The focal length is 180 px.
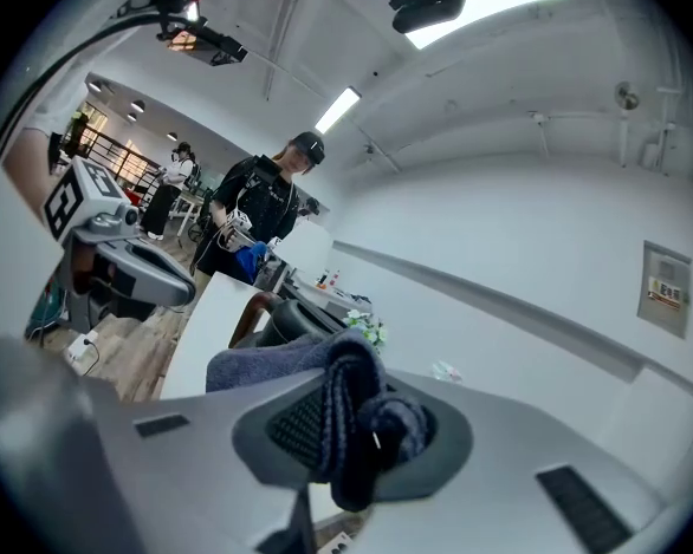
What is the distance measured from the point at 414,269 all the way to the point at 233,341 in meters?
2.05

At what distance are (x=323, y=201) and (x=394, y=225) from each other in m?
2.35

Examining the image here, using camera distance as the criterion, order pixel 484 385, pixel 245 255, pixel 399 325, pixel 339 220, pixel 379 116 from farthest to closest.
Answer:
pixel 339 220, pixel 379 116, pixel 399 325, pixel 484 385, pixel 245 255

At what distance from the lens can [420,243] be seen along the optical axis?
1982 mm

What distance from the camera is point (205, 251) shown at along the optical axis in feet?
2.32

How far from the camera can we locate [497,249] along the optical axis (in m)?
1.25

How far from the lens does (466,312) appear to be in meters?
1.38

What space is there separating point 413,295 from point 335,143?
3.51 meters

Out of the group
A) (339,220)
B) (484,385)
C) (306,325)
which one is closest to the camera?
(306,325)

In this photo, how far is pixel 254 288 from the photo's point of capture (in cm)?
74.3

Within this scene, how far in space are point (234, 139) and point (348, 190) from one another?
2.92 m

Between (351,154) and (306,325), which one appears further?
(351,154)

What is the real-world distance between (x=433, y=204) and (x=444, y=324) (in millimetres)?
1488

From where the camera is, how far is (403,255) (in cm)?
211.0

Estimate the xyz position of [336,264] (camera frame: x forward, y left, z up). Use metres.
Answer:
(3.529, 0.200, 0.260)

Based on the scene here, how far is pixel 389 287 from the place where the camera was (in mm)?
2213

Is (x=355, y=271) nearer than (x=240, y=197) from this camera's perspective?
No

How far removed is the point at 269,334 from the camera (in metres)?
0.14

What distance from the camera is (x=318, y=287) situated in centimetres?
182.1

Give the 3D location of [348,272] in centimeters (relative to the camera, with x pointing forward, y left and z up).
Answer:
(307.7, -3.1, 8.2)

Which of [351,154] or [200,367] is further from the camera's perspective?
[351,154]

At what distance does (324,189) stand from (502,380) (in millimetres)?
4555

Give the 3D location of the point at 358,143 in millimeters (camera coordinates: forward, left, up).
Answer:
(2957, -220, 2569)
